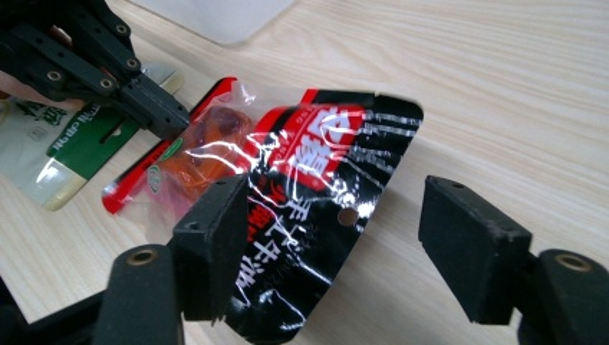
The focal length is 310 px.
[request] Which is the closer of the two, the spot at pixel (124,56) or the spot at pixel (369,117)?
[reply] the spot at pixel (369,117)
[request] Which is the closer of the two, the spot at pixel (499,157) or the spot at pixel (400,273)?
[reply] the spot at pixel (400,273)
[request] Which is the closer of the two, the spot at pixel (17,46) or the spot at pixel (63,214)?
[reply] the spot at pixel (17,46)
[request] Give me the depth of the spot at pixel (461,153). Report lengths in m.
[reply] approx. 0.172 m
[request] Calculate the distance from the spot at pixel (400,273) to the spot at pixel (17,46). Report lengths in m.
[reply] approx. 0.215 m
